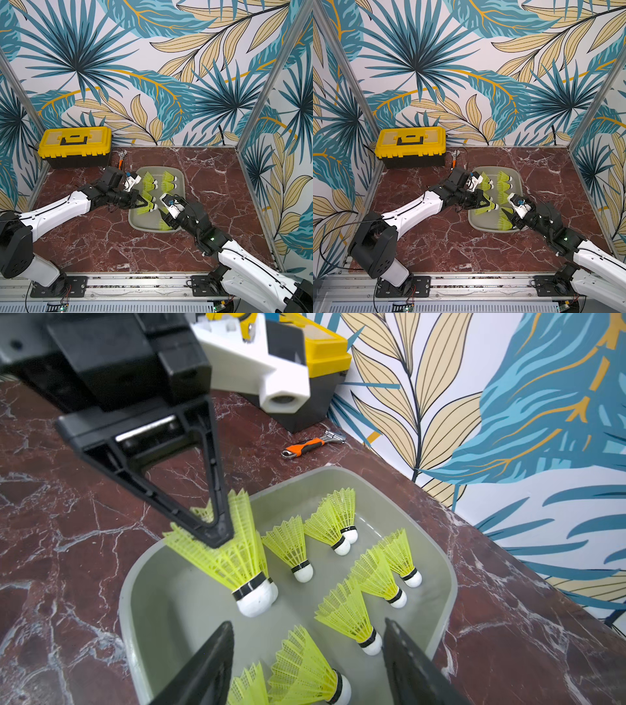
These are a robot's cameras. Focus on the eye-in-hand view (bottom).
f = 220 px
What's the distance from my viewpoint to the storage box @ (442, 615)?
=> The camera is 10.1 in from the storage box @ (442, 615).
how far from the held shuttlecock @ (238, 564) are the gripper tips right now
=> The gap is 3.1 in.
Relative to where the hand is now, is the storage box @ (442, 615) left or right?
=> Right!
